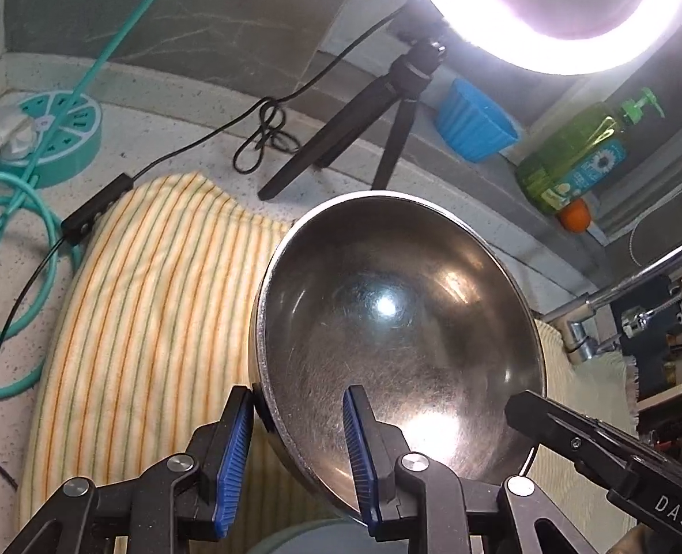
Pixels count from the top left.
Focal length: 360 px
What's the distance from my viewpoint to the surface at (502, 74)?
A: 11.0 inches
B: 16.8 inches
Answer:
B
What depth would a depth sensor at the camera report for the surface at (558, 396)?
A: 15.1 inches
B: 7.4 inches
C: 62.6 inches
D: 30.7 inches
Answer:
A
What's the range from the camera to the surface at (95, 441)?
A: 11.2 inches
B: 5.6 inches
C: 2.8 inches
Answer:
B
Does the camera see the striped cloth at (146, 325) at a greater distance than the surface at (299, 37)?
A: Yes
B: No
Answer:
B
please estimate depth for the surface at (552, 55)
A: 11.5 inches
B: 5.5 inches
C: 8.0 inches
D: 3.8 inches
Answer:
C
